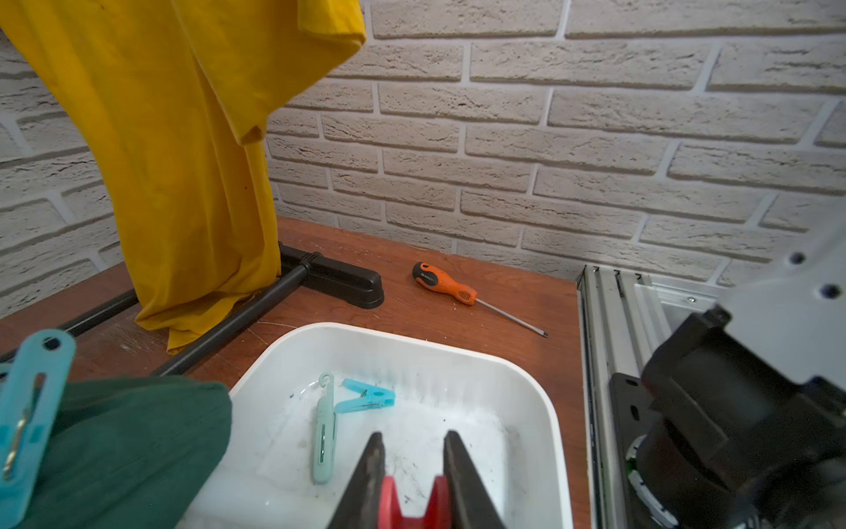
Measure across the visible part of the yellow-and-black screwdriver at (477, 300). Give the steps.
True size ≈ 19.9 cm
Edges: (413, 268), (547, 336)
Apparent size = √((547 − 413)² + (336 − 268)²) = 150 px
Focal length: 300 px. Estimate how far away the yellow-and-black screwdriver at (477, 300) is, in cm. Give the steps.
Distance from the camera = focal length × true size ÷ apparent size = 300 × 19.9 ÷ 150 = 39.8 cm
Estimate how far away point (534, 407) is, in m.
0.241
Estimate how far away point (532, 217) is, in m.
0.482
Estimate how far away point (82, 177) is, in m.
0.459
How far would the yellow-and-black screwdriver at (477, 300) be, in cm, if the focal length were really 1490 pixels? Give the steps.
Distance from the camera = focal length × true size ÷ apparent size = 1490 × 19.9 ÷ 150 = 197.7 cm
